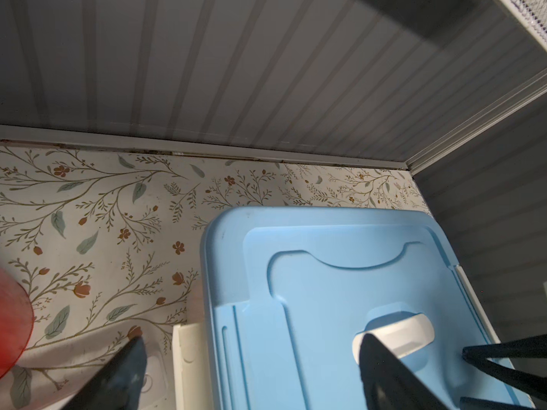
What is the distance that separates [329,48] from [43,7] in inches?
13.44

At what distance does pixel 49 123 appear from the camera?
33.6cm

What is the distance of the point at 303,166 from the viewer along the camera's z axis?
56.6 cm

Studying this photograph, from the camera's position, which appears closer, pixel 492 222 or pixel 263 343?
pixel 263 343

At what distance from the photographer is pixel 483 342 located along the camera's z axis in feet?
1.01

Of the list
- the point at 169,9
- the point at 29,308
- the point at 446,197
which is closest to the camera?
the point at 29,308

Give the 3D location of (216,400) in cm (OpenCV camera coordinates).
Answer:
(-3.3, 10.4, 14.6)

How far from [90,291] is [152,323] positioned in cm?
7.7

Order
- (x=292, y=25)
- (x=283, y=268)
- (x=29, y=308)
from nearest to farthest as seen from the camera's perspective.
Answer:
(x=283, y=268) → (x=29, y=308) → (x=292, y=25)

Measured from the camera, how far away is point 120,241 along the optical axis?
0.31m

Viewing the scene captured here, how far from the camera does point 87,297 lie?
0.27 meters

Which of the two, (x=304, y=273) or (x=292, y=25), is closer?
(x=304, y=273)

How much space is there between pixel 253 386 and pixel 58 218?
0.29 m

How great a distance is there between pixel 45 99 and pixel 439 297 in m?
0.53

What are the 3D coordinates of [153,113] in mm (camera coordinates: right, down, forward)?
(-187, -132, 382)

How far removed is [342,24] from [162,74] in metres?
0.25

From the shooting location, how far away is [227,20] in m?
0.30

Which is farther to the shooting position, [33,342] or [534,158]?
[534,158]

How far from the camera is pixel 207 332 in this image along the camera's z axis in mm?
163

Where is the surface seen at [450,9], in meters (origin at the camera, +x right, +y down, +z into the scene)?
(0.253, -0.265, 0.394)

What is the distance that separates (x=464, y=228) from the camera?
78.3 cm

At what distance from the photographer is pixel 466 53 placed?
492 mm

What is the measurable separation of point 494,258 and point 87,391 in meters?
0.92
